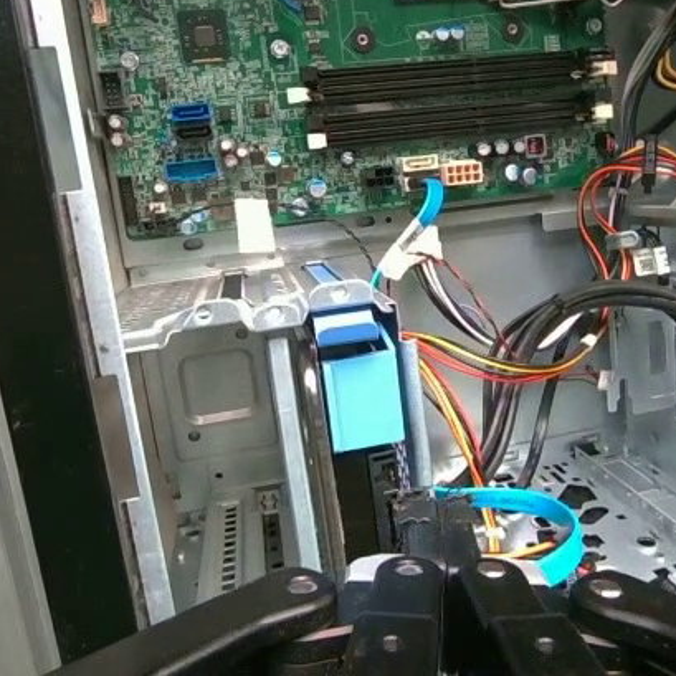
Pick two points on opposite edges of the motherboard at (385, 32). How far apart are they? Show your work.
Physical size ≈ 24.3 cm
Edge pixels: (96, 62), (601, 11)
Size in pixels = sqrt((601 - 96)^2 + (62 - 11)^2) = 508 px
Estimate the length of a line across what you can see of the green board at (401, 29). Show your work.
Physical size ≈ 24.2 cm
Edge pixels: (97, 62), (599, 9)
Size in pixels = sqrt((599 - 97)^2 + (62 - 9)^2) = 505 px
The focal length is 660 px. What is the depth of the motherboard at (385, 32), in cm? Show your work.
Depth = focal length * physical size / size in pixels = 660 * 24.3 / 508 = 31.6 cm
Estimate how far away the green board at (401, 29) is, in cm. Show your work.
Depth = focal length * physical size / size in pixels = 660 * 24.2 / 505 = 31.6 cm
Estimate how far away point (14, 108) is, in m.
0.140
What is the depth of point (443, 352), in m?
0.282
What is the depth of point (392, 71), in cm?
30.8
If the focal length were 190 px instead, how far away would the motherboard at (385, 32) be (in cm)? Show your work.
Depth = focal length * physical size / size in pixels = 190 * 24.3 / 508 = 9.1 cm
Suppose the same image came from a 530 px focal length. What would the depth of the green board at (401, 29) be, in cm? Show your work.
Depth = focal length * physical size / size in pixels = 530 * 24.2 / 505 = 25.4 cm
